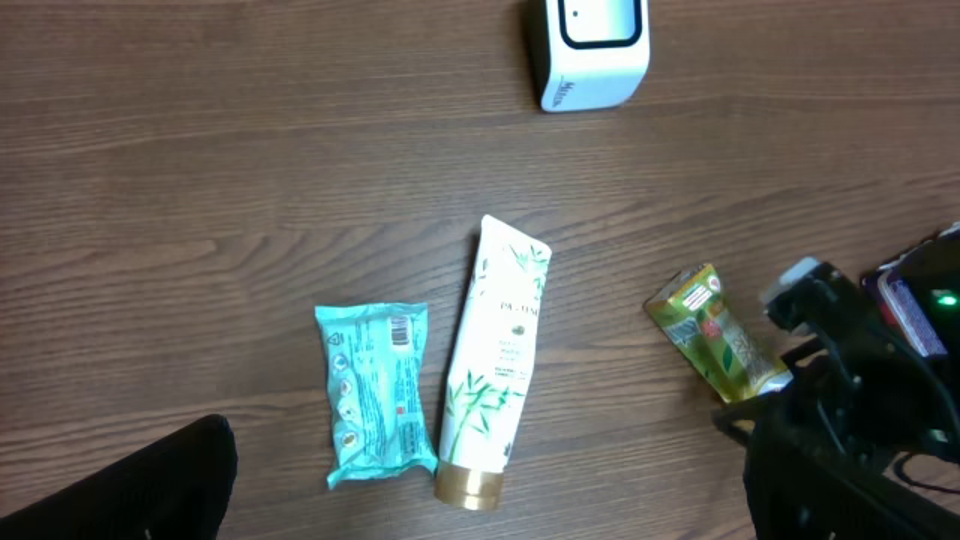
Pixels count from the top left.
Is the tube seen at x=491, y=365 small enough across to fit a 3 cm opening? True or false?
False.
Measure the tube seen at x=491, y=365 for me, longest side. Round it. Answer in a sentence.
The longest measurement of the tube seen at x=491, y=365 is around 20 cm.
